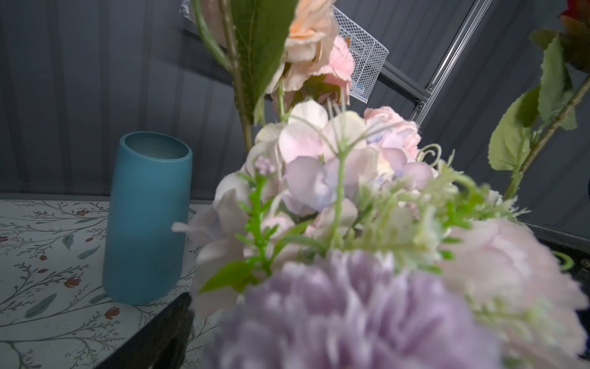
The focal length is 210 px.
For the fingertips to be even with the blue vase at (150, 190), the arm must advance 13.9 centimetres.
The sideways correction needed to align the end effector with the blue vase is 15.6 centimetres left.
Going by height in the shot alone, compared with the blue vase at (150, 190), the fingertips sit lower.
